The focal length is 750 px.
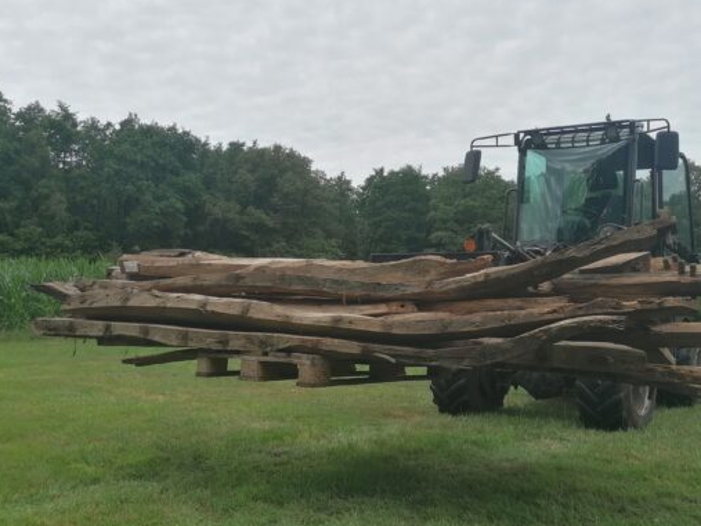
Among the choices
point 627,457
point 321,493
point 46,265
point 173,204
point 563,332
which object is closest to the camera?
point 563,332

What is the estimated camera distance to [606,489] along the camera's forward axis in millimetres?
5033

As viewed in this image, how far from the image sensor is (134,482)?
5.48 m

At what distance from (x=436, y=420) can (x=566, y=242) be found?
2316 millimetres

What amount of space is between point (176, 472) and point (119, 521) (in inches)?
47.7

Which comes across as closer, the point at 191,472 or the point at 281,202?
the point at 191,472

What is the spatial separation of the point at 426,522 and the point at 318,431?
2.99 meters

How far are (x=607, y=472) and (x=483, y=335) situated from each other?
2172mm

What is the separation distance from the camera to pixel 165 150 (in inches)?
2219

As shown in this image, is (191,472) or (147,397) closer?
(191,472)

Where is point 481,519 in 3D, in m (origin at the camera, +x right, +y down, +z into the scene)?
(0.79, 1.54, 4.47)

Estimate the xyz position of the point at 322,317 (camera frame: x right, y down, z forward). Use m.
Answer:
(-0.15, 0.30, 4.22)

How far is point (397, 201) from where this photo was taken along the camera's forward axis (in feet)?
204

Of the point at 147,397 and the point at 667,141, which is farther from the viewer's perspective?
the point at 147,397

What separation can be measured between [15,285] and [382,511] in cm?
1686

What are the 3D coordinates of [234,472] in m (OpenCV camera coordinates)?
(-0.86, 1.56, 5.70)

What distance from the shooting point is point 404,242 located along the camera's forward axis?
59920 mm

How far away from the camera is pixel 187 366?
44.4 ft

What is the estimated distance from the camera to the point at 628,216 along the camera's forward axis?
7399 mm

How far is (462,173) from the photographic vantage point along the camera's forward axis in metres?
8.30

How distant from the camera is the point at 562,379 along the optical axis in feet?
23.5

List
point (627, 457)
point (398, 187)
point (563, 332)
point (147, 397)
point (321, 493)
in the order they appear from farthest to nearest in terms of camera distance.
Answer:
point (398, 187), point (147, 397), point (627, 457), point (321, 493), point (563, 332)

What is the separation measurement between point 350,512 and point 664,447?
10.5 feet
